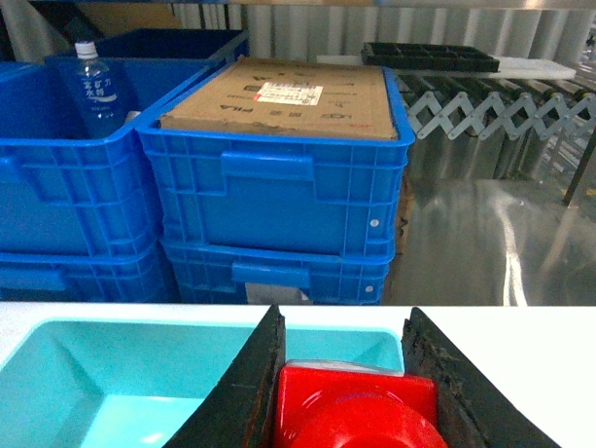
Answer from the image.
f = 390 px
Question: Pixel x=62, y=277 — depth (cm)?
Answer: Looking through the camera, pixel x=62, y=277 is about 51.0 centimeters away.

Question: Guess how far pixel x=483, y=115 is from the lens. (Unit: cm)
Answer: The z-distance from the camera to pixel x=483, y=115 is 129.3 centimeters.

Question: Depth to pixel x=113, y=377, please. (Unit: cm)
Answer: The distance between the lens and pixel x=113, y=377 is 38.2 centimeters.

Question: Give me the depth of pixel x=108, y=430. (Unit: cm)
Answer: The camera depth at pixel x=108, y=430 is 36.5 centimeters.

